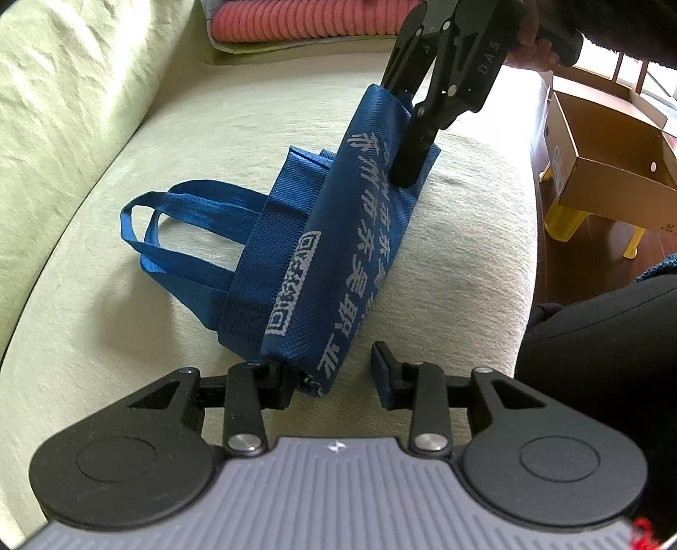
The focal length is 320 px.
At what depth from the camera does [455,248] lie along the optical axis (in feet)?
0.669

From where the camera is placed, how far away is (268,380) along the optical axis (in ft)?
0.338

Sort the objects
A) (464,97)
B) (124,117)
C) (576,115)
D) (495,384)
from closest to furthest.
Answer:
(495,384) < (464,97) < (124,117) < (576,115)

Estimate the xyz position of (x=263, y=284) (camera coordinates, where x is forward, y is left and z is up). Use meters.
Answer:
(0.171, 0.043, -0.004)

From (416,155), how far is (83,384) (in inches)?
12.01

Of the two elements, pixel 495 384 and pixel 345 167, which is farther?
pixel 345 167

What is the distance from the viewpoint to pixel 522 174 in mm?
237

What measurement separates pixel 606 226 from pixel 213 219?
941mm

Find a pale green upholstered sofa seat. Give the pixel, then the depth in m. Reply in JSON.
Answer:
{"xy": [460, 237], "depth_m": 0.208}

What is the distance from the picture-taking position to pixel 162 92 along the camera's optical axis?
41.7cm

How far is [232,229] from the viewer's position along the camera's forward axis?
0.674 ft

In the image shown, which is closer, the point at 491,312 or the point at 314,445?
the point at 314,445

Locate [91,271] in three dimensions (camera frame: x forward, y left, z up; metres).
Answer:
(0.255, 0.265, 0.006)

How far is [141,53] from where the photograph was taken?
0.331m

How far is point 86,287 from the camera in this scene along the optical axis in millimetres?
245

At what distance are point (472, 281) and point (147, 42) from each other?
1.887ft

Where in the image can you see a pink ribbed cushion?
(304, 20)

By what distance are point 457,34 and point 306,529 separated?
191 mm

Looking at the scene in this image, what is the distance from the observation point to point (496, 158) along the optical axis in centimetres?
24.5

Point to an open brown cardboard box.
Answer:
(609,144)
